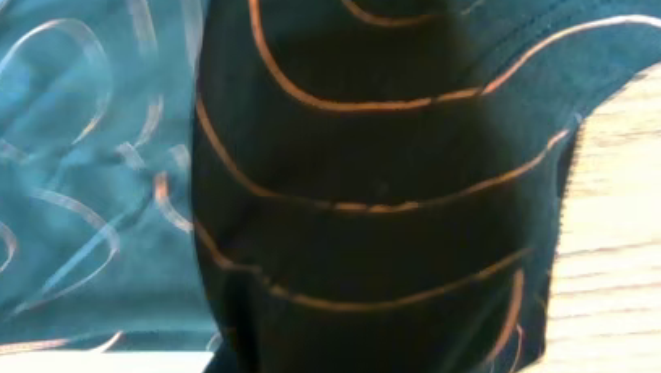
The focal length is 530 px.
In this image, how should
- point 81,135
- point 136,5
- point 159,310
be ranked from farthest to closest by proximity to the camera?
point 159,310
point 81,135
point 136,5

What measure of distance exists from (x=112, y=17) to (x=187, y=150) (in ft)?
0.140

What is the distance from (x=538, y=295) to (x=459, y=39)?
9.6 cm

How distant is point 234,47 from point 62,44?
48 millimetres

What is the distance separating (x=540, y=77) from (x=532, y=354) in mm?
106

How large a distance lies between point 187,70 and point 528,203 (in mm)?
109

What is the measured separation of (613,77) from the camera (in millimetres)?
149

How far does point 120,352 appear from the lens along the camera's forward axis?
0.198m

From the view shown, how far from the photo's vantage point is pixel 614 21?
14.1 centimetres

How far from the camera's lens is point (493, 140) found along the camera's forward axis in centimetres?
15.3

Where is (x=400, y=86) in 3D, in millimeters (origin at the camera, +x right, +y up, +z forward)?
(19, 27, 143)

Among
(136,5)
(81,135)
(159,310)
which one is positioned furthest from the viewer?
(159,310)

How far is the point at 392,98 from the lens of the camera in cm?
14.4

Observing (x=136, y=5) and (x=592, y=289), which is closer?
(x=136, y=5)

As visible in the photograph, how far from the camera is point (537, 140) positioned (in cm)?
15.6

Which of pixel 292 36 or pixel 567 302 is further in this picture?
pixel 567 302

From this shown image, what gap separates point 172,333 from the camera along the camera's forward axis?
0.630 feet

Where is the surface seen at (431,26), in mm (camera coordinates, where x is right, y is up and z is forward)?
(26, 42, 138)

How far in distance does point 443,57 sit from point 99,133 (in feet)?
0.332

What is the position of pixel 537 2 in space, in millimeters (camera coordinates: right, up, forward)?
(53, 48, 137)

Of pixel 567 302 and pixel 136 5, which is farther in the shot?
pixel 567 302

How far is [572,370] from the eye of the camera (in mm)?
206

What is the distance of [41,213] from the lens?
0.165 meters
